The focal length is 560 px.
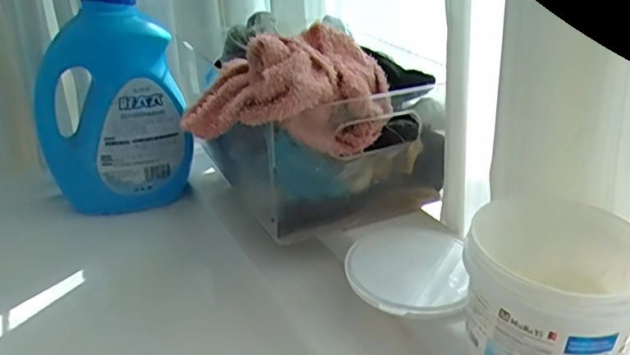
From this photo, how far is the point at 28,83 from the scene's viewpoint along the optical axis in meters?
0.669

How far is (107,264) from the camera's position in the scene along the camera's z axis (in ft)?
1.944

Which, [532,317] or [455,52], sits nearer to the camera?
[532,317]

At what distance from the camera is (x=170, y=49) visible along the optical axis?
2.266ft

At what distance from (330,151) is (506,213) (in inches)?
6.33

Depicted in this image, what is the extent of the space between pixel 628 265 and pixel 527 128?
0.404 ft

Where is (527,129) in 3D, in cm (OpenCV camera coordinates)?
(16.2, -3.7, 42.6)

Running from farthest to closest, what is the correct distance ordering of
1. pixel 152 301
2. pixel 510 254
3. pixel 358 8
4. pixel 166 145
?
pixel 358 8
pixel 166 145
pixel 152 301
pixel 510 254

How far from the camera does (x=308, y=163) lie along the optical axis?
1.675 feet

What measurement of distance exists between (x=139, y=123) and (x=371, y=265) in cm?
34.4

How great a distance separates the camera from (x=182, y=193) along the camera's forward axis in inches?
29.32

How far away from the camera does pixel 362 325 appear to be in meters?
0.514

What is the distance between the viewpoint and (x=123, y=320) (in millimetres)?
595

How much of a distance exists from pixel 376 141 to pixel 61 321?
35.2 centimetres

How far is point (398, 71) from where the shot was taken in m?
0.571

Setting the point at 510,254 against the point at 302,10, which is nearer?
the point at 510,254

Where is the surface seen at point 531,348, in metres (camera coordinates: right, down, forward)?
(0.140, 0.111, 0.362)

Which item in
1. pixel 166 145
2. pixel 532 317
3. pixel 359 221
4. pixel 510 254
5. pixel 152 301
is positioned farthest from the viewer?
pixel 166 145

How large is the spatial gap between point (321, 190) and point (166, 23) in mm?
382

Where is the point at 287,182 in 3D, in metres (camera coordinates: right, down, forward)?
(-0.025, 0.004, 0.507)

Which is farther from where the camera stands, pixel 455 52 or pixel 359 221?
pixel 359 221

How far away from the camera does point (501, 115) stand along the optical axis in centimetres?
43.3

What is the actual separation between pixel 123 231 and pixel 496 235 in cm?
41.7
